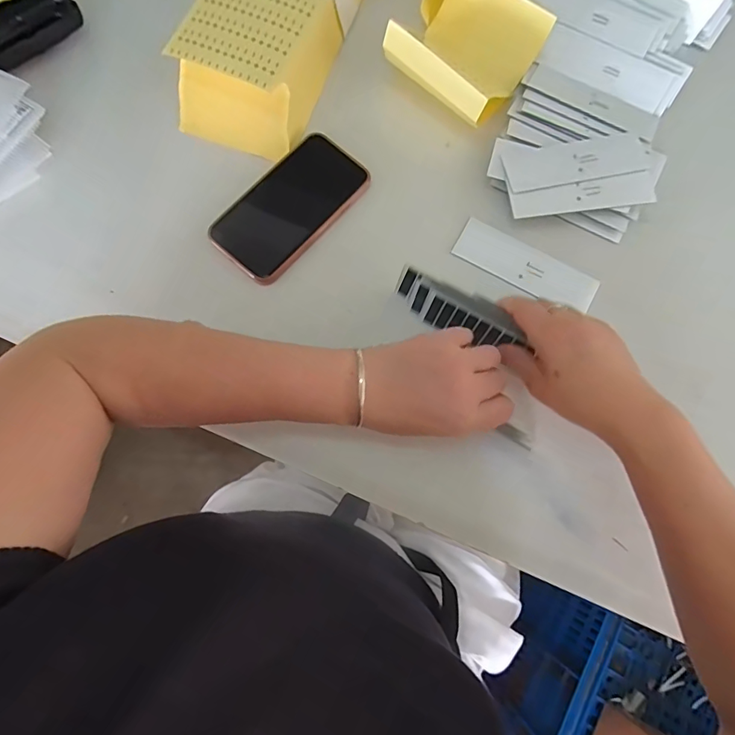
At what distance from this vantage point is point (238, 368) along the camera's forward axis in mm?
320

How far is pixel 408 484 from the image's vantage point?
1.258 feet

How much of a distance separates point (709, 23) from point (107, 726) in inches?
29.53

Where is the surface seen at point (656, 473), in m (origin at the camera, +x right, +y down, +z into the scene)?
(0.183, 0.067, 0.293)

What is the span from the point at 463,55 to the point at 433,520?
47.1cm

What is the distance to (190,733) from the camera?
18.1 centimetres

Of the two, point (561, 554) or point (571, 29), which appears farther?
point (571, 29)

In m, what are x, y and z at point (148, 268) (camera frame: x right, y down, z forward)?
(-0.197, -0.089, 0.415)

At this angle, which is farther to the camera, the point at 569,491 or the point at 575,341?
the point at 569,491

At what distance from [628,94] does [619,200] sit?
139mm

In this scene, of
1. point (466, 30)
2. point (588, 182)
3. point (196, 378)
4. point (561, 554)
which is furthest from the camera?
point (466, 30)

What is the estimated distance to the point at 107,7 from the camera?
1.576 ft

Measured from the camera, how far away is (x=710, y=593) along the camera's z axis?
27.2cm

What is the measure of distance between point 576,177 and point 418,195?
0.15 meters

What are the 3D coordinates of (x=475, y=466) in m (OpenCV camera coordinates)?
(0.089, 0.081, 0.378)

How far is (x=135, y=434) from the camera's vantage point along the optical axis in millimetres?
1064

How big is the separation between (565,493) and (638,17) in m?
0.49

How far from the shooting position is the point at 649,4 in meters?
0.48

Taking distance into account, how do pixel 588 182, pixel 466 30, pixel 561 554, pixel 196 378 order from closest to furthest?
pixel 196 378 → pixel 561 554 → pixel 588 182 → pixel 466 30

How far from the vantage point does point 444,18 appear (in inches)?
19.03

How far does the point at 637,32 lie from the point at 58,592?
66.5cm

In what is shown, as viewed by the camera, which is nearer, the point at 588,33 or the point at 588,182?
the point at 588,182

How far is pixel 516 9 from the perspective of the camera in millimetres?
452
